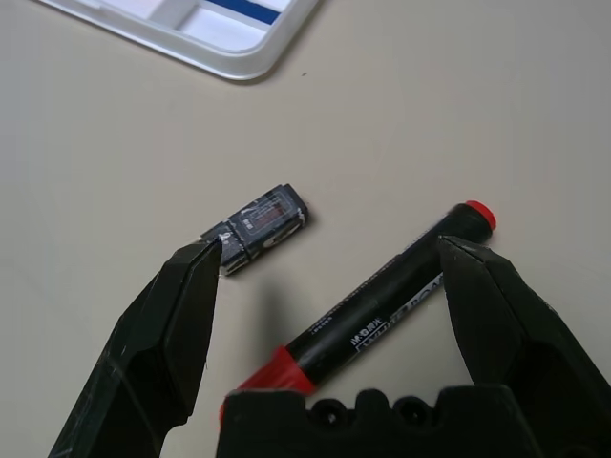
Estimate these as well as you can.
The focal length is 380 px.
Query: How far back from the lens is the block at pixel (263, 221)? Round it. Spell it out.
Result: fifteen centimetres
Query: I want to know how far the pen at pixel (382, 304) is from the camera. Round it. Spell it out.
Result: thirteen centimetres
Query: How far from the camera would you say the surface at (601, 108) is? Round it. Spell it out.
Result: sixteen centimetres
Query: I need the actual distance from the block at pixel (263, 221) to the pen at pixel (382, 304), not the on-screen one. Round it. Spell it out.
Result: five centimetres
Query: Give me the range from the camera to the surface at (134, 248). Round it. Spell it out.
Result: fifteen centimetres
Query: Estimate the distance between the camera and the surface at (351, 129). Round it. Spell it out.
Result: seventeen centimetres
